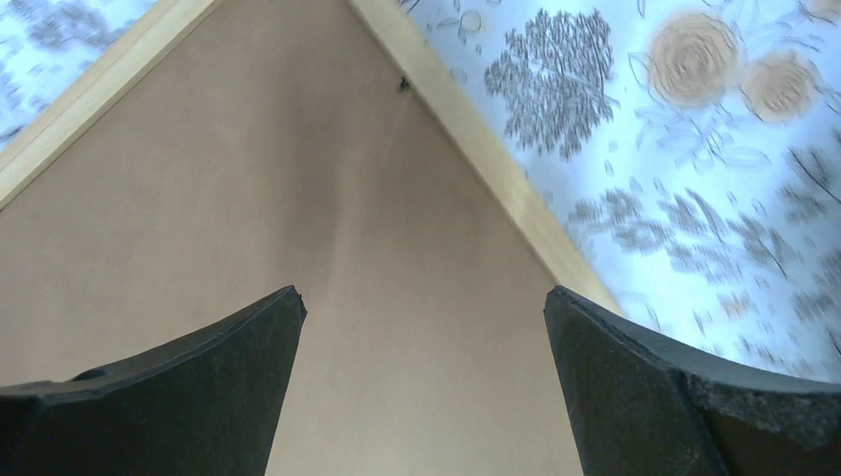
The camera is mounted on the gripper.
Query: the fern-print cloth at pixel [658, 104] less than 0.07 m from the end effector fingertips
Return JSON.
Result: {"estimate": false}
